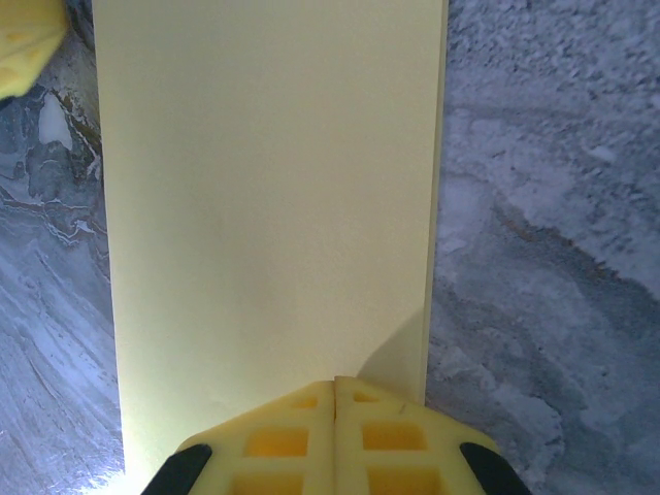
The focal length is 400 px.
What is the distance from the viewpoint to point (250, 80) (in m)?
0.092

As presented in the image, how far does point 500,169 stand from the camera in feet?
0.230

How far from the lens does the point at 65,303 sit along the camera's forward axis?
0.155 meters

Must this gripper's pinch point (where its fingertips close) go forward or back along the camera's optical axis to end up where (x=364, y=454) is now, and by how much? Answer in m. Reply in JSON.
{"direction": "back", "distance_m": 0.032}

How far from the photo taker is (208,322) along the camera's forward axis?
0.370 feet

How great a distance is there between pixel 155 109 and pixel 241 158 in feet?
0.109

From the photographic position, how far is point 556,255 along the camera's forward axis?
6.8 cm

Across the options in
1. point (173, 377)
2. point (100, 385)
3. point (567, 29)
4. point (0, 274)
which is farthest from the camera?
point (0, 274)

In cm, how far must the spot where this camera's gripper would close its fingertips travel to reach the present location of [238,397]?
3.4

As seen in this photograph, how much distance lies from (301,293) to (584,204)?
0.194ft

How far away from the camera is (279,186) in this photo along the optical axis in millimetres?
93

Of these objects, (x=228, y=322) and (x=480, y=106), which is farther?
(x=228, y=322)

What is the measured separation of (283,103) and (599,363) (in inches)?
3.11

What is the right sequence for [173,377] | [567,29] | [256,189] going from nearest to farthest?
[567,29] → [256,189] → [173,377]

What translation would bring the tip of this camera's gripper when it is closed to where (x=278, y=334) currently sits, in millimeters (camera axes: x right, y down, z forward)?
(-14, -14, 7)

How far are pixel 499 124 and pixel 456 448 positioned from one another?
5.4 centimetres

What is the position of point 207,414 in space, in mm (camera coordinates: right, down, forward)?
(-37, 50, 121)

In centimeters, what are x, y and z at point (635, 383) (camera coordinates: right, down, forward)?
(5.0, 2.2, 6.5)

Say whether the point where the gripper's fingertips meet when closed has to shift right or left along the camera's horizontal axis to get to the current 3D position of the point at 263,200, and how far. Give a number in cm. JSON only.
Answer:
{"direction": "left", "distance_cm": 1.7}

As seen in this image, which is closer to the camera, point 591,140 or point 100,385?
point 591,140

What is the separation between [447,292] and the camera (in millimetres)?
78

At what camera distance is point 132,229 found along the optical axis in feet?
0.407

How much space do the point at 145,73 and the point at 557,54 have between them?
99mm

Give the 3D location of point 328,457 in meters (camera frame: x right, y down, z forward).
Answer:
(0.000, 0.032, 0.060)

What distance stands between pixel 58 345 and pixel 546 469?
176 millimetres

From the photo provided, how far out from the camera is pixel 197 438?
67 mm

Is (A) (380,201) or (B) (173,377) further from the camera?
(B) (173,377)
